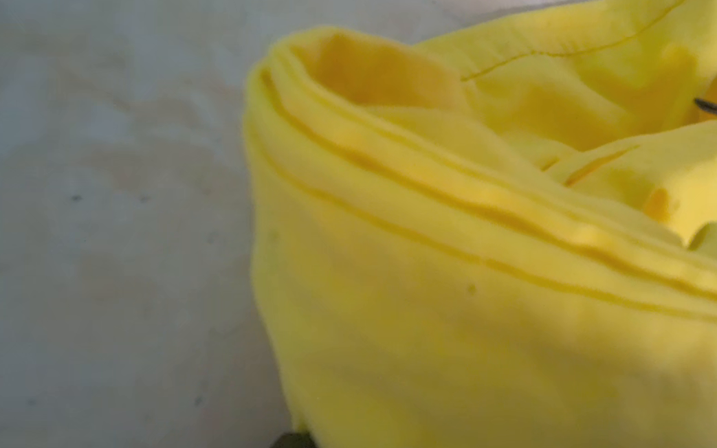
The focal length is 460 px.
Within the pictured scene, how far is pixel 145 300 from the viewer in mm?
90

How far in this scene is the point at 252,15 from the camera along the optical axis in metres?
0.09

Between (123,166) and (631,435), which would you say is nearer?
(631,435)

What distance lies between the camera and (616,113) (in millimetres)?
113

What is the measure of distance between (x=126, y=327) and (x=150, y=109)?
35 millimetres

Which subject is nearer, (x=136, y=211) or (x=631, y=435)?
(x=631, y=435)

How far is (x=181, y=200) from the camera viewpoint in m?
0.09

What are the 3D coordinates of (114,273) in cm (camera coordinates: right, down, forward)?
(-3.9, 0.7, 8.8)

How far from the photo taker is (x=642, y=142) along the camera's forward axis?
0.10 metres

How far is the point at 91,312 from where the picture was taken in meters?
0.09

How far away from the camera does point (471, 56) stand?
104 mm

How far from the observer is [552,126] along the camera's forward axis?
0.358ft

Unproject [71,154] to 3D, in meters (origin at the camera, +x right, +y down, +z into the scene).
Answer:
(-0.045, -0.011, 0.084)

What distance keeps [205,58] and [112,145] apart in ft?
0.07

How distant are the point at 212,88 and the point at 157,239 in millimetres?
27

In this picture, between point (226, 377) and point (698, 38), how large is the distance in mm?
142

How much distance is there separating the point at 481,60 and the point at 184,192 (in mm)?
69

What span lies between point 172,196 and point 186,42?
26 millimetres

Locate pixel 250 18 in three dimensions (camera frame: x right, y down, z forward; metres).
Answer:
(-0.020, -0.037, 0.091)

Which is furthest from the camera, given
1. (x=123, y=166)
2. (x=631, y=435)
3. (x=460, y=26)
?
(x=460, y=26)

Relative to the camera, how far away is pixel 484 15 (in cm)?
11.0

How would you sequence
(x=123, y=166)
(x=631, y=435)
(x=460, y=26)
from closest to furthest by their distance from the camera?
(x=631, y=435), (x=123, y=166), (x=460, y=26)

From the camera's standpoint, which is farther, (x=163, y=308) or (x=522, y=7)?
(x=522, y=7)
